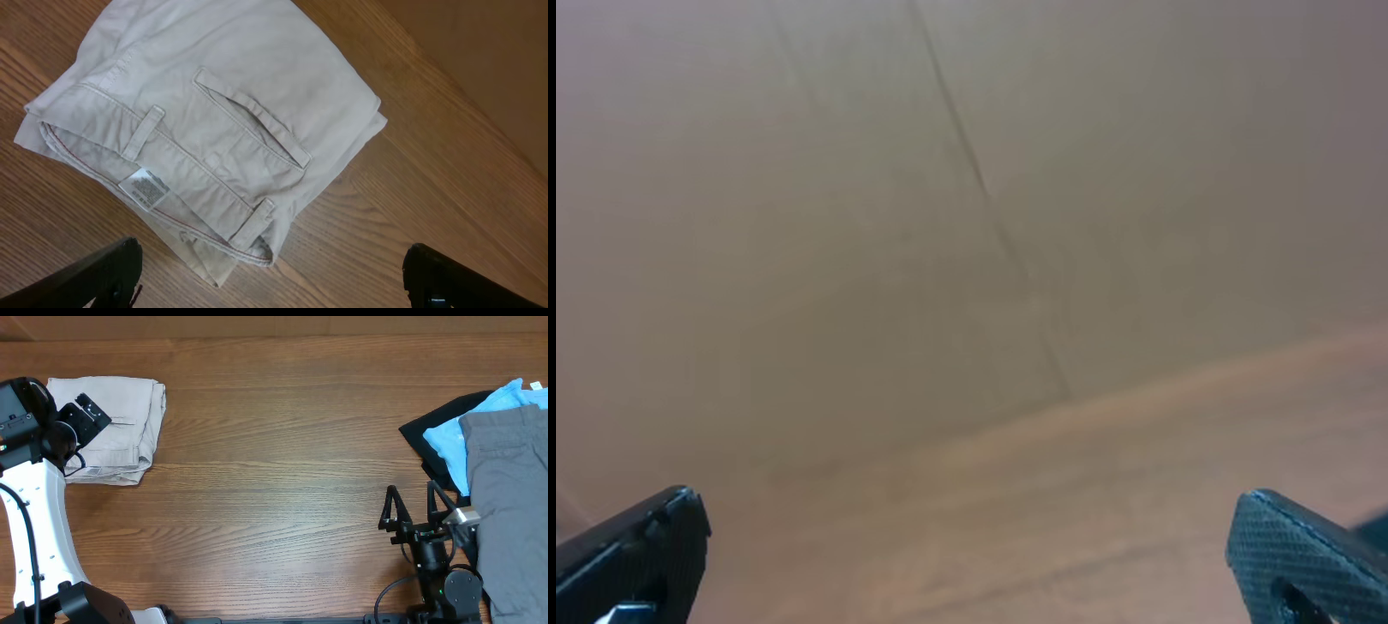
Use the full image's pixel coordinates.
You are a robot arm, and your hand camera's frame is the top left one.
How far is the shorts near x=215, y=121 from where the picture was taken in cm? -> 27.2 cm
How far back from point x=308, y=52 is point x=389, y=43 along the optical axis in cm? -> 10.8 cm
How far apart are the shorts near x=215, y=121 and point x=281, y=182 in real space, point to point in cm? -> 8.8 cm
